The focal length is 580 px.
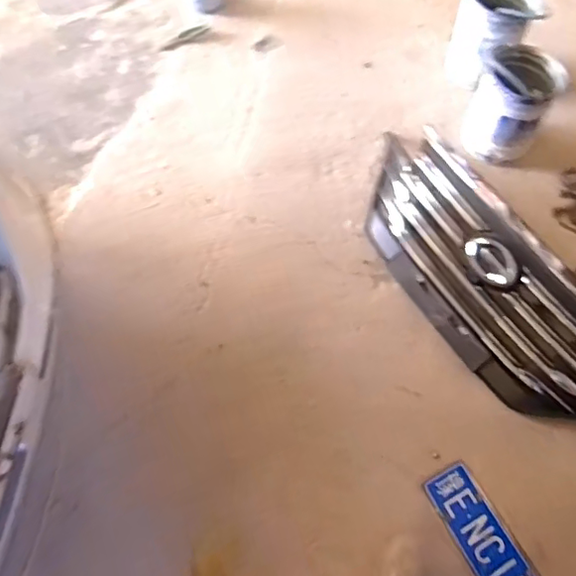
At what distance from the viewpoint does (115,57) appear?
2.558 metres

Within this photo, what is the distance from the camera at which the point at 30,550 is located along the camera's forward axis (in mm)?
1510

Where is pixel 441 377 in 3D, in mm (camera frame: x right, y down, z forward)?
(475, 274, 1729)

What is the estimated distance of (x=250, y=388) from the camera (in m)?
1.723

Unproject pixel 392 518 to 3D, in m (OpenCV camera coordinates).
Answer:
(0.282, 0.620, 1.517)

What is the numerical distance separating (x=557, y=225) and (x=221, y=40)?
161.3 cm

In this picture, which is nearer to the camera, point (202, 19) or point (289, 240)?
point (289, 240)

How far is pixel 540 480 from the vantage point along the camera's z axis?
163.4cm

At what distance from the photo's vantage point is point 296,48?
8.234 feet

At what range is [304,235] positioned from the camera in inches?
80.64

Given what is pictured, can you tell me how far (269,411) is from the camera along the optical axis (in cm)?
168.7

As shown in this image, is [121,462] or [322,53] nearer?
[121,462]

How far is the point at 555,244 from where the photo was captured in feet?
6.859

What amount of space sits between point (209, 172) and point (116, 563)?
52.98 inches

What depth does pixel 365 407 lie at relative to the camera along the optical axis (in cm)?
170.2

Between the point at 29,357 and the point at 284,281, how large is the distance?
2.761 ft

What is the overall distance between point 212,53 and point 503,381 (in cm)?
181.6

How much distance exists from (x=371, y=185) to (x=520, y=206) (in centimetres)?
58.5

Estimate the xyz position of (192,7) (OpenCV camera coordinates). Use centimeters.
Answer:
(-40.9, -123.8, 261.9)

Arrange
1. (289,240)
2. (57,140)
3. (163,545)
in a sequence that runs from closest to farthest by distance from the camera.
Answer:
(163,545) → (289,240) → (57,140)

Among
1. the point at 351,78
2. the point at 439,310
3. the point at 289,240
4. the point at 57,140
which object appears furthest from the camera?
the point at 351,78

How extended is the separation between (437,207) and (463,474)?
2.825 ft
